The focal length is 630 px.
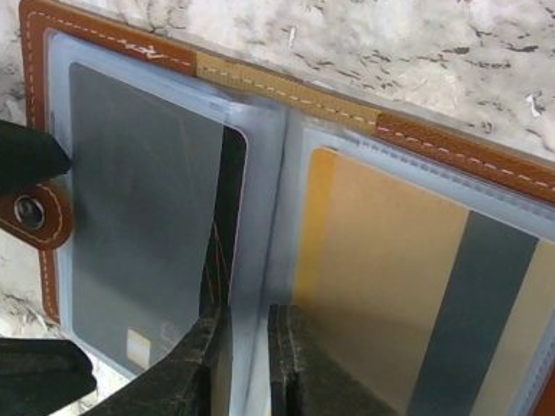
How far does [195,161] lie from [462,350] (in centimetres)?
6.9

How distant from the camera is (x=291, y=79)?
0.425 ft

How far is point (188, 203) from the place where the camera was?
0.143 m

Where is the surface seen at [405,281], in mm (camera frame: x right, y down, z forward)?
(26, 15, 125)

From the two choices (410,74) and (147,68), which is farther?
(147,68)

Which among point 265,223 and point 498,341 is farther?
point 265,223

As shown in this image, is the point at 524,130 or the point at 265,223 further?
the point at 265,223

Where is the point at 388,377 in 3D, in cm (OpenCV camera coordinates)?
(2.4, 3.7, 13.5)

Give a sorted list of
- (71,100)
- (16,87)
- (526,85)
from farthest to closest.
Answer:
1. (16,87)
2. (71,100)
3. (526,85)

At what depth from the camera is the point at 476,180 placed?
11.1cm

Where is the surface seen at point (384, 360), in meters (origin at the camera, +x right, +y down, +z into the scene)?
(0.023, 0.033, 0.134)

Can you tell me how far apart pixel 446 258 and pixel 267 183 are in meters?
0.040

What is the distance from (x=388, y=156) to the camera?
0.119 metres

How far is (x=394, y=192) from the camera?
0.121 m

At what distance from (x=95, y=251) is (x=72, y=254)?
0.035 feet

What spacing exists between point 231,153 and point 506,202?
5.6 centimetres

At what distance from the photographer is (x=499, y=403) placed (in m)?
0.121

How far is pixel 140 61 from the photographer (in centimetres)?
14.4

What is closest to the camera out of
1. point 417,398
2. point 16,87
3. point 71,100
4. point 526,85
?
point 526,85

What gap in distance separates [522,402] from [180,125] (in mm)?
90

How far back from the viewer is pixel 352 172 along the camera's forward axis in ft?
0.408

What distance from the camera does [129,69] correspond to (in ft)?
0.469

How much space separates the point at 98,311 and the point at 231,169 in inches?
2.77
